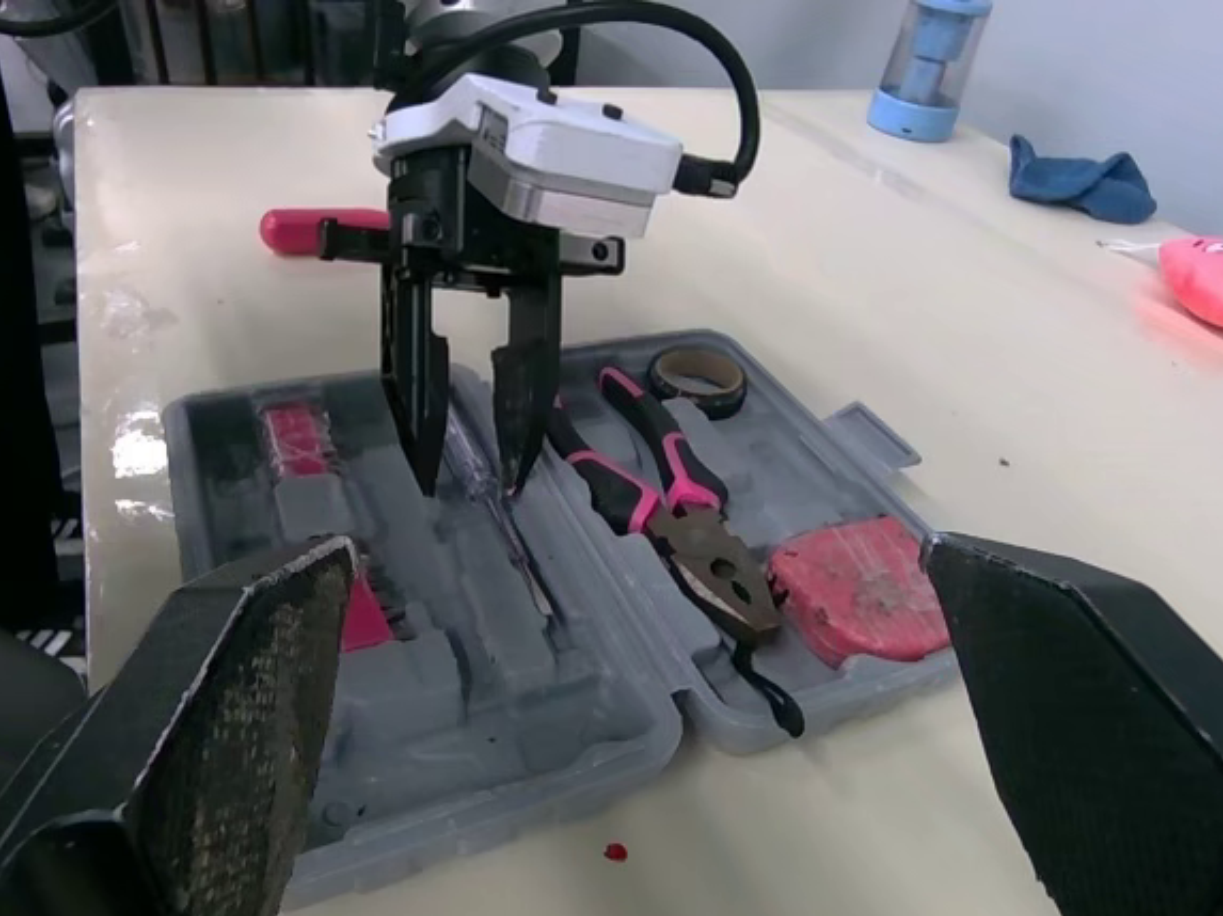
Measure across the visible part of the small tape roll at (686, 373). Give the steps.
Real size: about 4.3 cm
Edges: (654, 360), (743, 397)
Apparent size = sqrt((743 - 654)^2 + (397 - 360)^2) = 96 px
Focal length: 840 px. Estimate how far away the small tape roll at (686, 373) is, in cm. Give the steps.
Depth = focal length * real size / apparent size = 840 * 4.3 / 96 = 37.6 cm
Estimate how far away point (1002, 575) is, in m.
0.084
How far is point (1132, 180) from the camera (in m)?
0.628
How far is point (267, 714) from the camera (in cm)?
7.3
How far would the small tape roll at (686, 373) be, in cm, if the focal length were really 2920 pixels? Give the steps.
Depth = focal length * real size / apparent size = 2920 * 4.3 / 96 = 130.8 cm
